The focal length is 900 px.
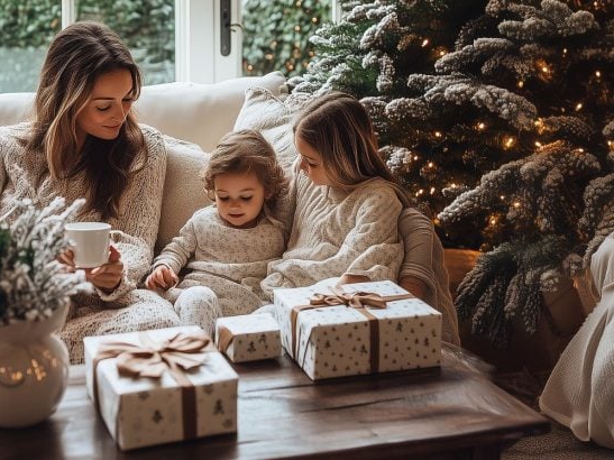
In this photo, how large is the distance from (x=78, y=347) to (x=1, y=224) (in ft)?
2.03

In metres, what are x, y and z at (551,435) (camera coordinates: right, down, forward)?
(0.68, 0.57, 2.51)

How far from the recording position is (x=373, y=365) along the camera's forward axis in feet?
5.36

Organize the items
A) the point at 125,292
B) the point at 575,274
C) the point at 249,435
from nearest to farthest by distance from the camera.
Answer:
the point at 249,435
the point at 125,292
the point at 575,274

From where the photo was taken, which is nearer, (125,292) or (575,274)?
(125,292)

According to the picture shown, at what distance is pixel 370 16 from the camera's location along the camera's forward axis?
9.18 feet

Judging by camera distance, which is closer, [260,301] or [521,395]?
[260,301]

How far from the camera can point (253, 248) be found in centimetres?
231

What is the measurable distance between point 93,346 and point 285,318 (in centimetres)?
39

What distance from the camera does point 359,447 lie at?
1343 millimetres

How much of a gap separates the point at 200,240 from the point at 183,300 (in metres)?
0.28

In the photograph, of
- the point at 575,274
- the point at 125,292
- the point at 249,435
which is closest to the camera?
the point at 249,435

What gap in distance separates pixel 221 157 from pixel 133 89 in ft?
0.98

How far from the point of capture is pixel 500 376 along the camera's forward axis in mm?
2967

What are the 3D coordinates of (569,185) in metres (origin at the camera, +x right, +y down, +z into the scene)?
(0.76, -0.13, 2.63)

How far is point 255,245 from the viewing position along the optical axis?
7.58 ft

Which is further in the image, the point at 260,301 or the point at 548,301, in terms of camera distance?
the point at 548,301

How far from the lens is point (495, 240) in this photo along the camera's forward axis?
9.17 ft

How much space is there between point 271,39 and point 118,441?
2563mm

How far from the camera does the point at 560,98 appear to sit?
277cm

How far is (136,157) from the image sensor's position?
2.38m

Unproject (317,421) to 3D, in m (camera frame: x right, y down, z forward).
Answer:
(0.02, 0.30, 1.43)

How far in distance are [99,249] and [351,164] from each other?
840 millimetres
